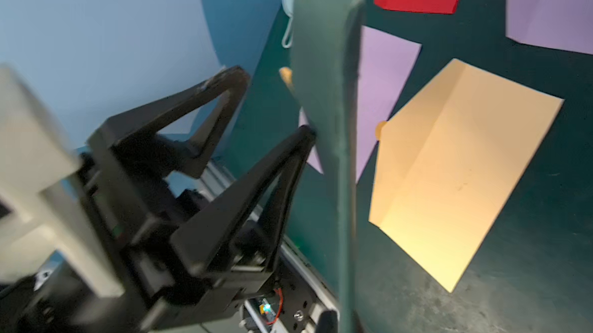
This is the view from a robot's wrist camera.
1. What does the envelope near (462, 140) measure across in cm?
Around 17 cm, I'd say.
